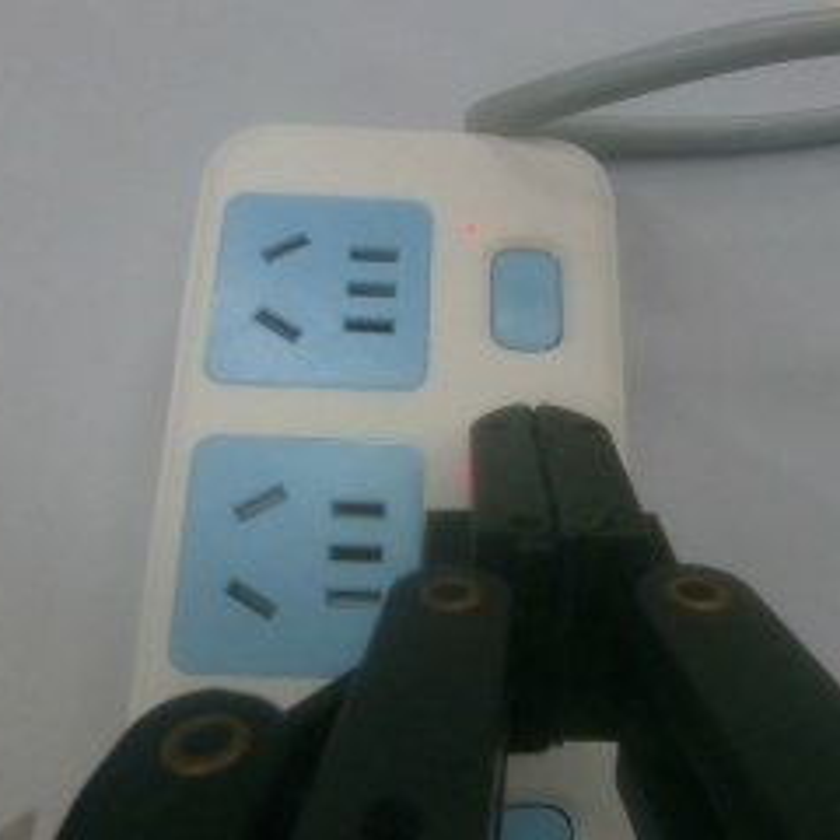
Q1. What's the minimum gripper opening that fits around the blue switch at pixel column 526, row 299, in cm? Roughly is fine. Tell me briefly.
A1. About 1cm across.

Q2. Checking: how far is the blue switch at pixel column 526, row 299 from my camera right now, in cm? Roughly is fine. Tell me briefly.
A2. Looks like 12cm.

Q3. The power strip at pixel column 320, row 404 — depth, in cm? Roughly is fine. Tell me briefly.
A3. Approximately 12cm.

